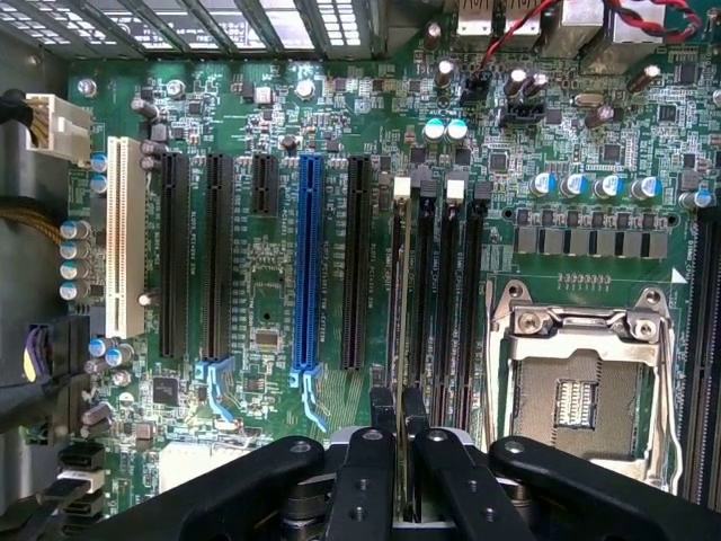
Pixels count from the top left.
The photo places the ram near (x=400, y=327) at a depth of 18.1 centimeters.
The distance between the camera and the spot at pixel (x=451, y=43) comes out to 18.1 centimeters.
The camera depth at the processor socket near (x=580, y=389) is 18.4 centimeters.
From the lens, the spot at pixel (x=189, y=431) is about 20.3 centimeters away.
The estimated distance from the spot at pixel (x=213, y=71) to the processor socket near (x=580, y=389) is 20.8 centimeters.
The photo places the spot at pixel (x=656, y=436) at a depth of 18.2 centimeters.
Seen from the camera, the spot at pixel (x=470, y=404) lies at a depth of 18.8 centimeters.
The spot at pixel (x=213, y=71) has a depth from the camera of 19.3 centimeters.
